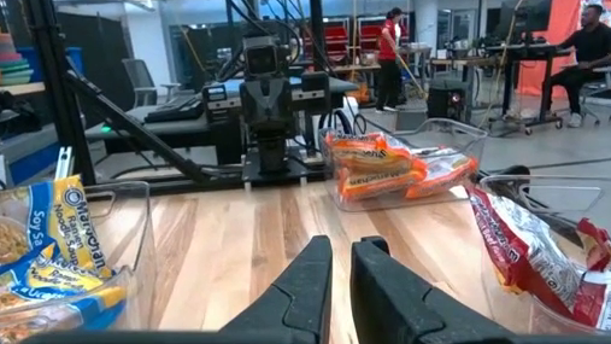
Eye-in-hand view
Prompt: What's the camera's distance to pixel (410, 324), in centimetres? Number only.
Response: 6.1

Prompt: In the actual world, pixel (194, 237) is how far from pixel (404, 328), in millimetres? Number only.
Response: 528

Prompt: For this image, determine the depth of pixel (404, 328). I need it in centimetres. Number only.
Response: 6.4

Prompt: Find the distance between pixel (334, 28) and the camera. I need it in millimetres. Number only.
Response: 5085

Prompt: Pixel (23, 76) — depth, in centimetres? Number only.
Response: 216.3

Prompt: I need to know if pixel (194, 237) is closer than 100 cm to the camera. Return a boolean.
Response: True

